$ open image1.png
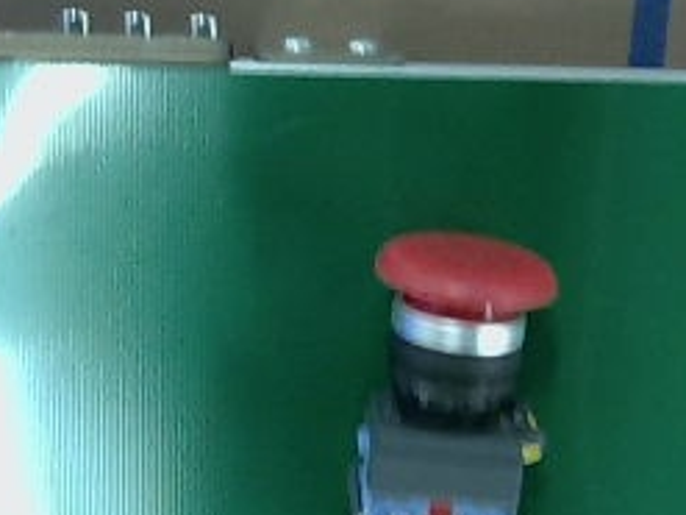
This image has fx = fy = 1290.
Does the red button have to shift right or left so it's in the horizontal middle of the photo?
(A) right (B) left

(B) left

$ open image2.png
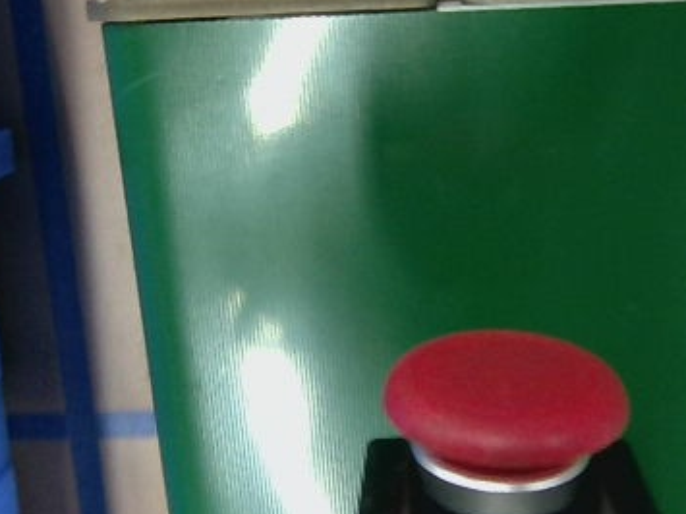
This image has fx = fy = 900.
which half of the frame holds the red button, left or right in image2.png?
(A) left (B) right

(B) right

